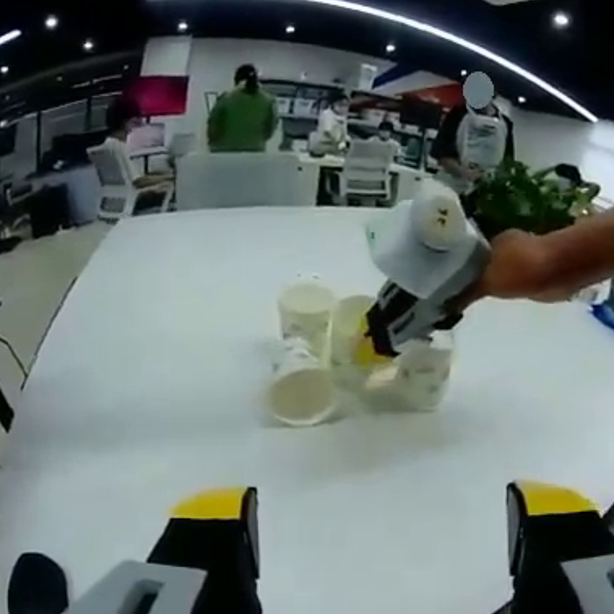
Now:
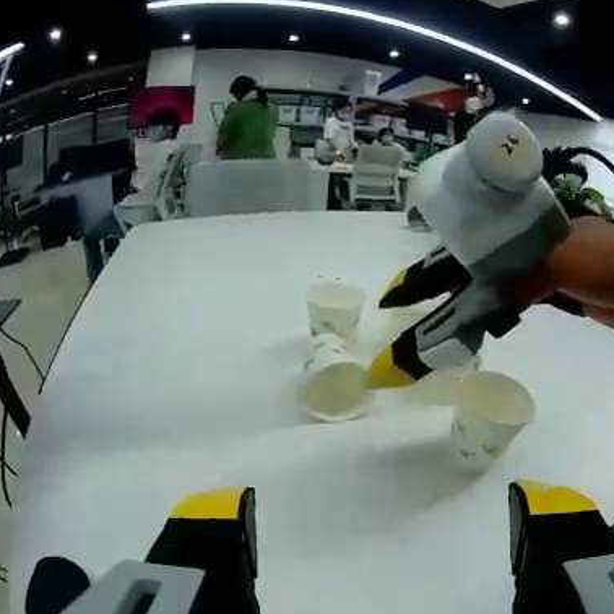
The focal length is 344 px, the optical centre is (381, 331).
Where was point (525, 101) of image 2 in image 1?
[521, 100]
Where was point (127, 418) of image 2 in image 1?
[106, 416]
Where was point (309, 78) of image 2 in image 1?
[304, 70]
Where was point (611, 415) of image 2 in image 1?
[587, 423]
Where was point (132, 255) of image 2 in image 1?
[116, 250]
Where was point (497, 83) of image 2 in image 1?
[494, 81]
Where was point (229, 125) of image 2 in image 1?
[219, 117]
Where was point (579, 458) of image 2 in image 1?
[550, 468]
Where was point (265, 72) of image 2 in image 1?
[261, 62]
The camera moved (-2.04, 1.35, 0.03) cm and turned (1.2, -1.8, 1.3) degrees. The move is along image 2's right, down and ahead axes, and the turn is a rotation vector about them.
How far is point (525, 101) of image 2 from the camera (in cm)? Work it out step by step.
Match in image 1: (521, 100)
Lens distortion: too large to triangulate
Estimated depth ≈ 454.3 cm
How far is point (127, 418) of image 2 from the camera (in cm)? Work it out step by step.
Match in image 1: (106, 416)
Lens distortion: too large to triangulate
Estimated depth ≈ 30.0 cm
